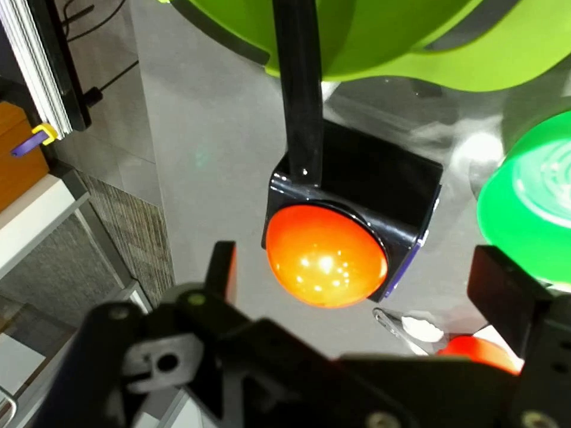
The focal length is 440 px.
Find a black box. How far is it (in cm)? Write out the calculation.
Location: (386, 172)
Endpoints: (275, 168), (424, 241)
Span in the image = √((424 - 275)² + (241 - 168)²) = 166 px
True span ≈ 10.8 cm
Depth = focal length · true span / span in the image = 440 · 10.8 / 166 = 28.6 cm
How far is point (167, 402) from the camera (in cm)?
410.7
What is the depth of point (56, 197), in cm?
244.0
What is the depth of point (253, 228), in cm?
48.4
